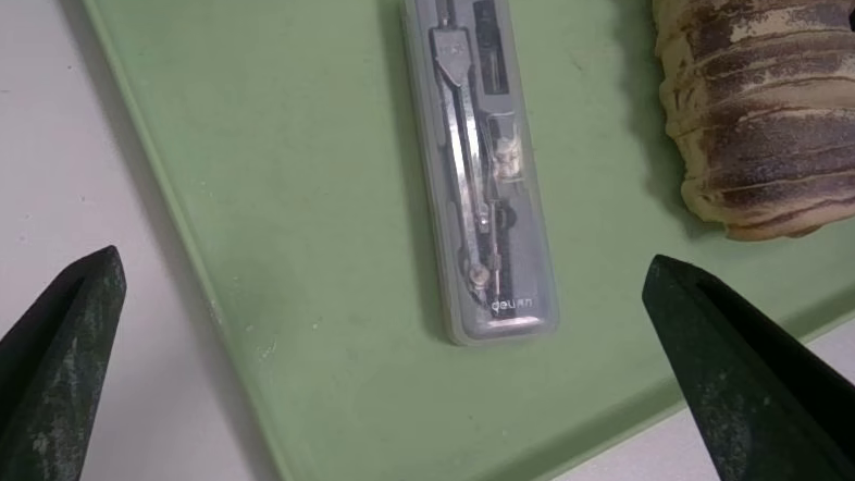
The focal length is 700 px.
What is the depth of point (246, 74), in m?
0.23
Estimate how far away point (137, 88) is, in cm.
22.1
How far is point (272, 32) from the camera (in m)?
0.23
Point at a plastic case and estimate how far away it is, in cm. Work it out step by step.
Pixel: (471, 109)
Endpoints: (424, 162), (530, 147)
Apparent size = sqrt((530 - 424)^2 + (162 - 147)^2) = 107 px
True size: about 3.7 cm
Distance from the camera = focal length * true size / apparent size = 700 * 3.7 / 107 = 24.2 cm
